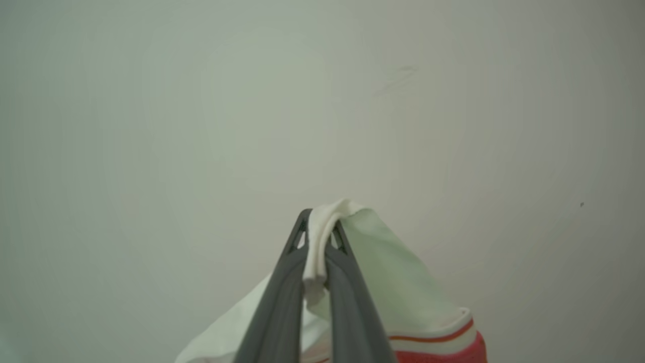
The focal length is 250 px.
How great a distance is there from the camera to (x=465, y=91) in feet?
1.052

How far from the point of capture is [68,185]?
0.344 meters

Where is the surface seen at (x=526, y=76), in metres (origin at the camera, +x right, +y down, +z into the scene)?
(0.269, -0.136, 0.311)

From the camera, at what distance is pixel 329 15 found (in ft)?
1.067

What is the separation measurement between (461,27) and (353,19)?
14.0 centimetres

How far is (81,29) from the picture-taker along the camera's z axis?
0.332 meters

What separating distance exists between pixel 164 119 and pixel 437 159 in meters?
0.381

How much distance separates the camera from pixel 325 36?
0.327m

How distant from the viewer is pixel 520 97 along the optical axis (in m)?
0.315

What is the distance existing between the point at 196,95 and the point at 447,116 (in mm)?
339

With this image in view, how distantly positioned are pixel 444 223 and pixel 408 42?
0.813 ft

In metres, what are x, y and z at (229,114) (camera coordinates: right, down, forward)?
(-0.122, -0.091, 0.337)

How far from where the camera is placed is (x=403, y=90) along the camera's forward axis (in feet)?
1.073

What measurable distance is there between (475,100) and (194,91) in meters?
0.377

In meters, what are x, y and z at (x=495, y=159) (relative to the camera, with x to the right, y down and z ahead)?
(0.237, -0.029, 0.328)

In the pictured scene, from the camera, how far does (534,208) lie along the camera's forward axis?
333mm

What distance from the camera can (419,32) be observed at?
320mm

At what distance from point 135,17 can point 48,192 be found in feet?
0.920
